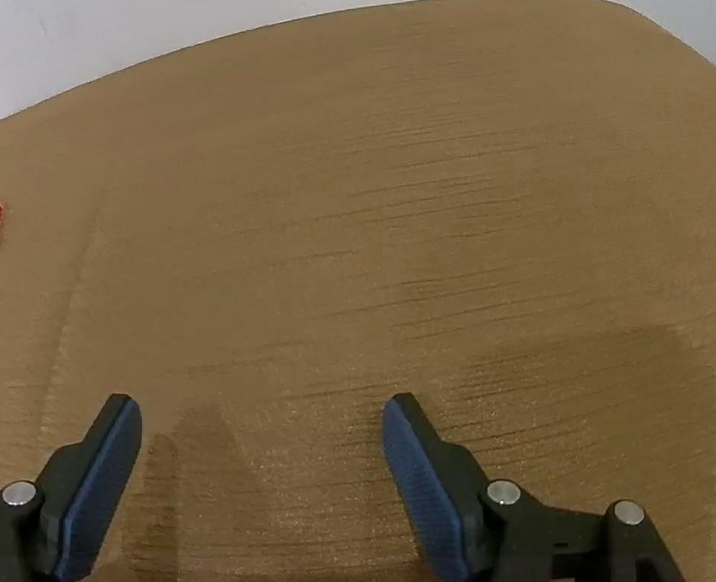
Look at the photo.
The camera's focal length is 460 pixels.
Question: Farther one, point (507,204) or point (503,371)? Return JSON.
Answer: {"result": "point (507,204)"}

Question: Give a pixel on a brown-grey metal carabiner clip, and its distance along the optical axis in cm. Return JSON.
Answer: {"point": null, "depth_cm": null}

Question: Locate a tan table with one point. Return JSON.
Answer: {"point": [419, 209]}

